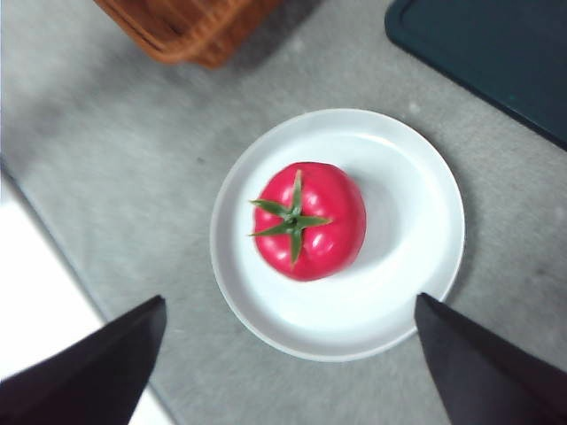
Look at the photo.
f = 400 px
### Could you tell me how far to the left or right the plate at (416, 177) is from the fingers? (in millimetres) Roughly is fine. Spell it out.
Ninety-one millimetres to the right.

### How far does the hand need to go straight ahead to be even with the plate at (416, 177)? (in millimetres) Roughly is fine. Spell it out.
One hundred seventy-six millimetres.

